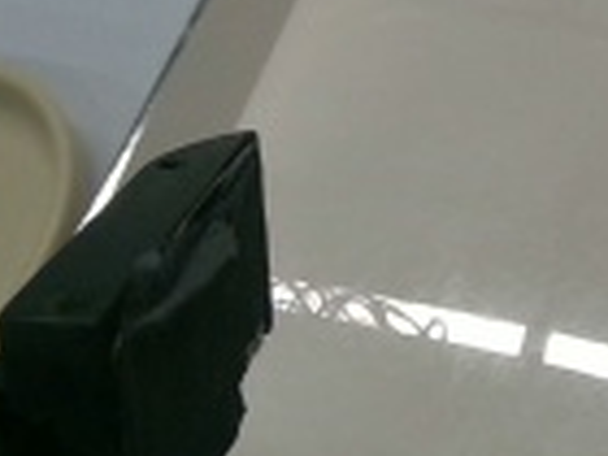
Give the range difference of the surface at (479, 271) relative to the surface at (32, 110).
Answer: -3.8 cm
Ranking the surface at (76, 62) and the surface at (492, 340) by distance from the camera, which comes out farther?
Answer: the surface at (76, 62)
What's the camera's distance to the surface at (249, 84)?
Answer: 19.5 cm
